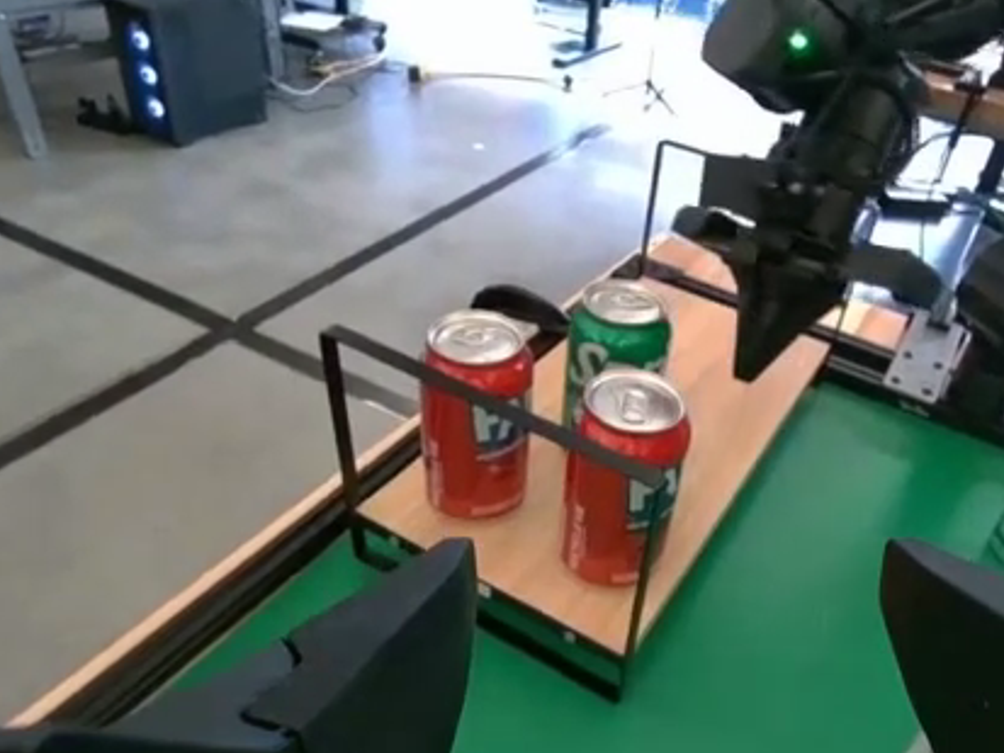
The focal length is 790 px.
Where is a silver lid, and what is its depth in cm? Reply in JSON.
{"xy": [635, 404], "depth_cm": 42.3}
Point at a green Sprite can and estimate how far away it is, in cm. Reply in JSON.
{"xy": [618, 333], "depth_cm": 47.6}
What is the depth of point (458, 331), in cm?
45.2
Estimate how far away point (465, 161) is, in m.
3.373
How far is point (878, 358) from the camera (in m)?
0.786
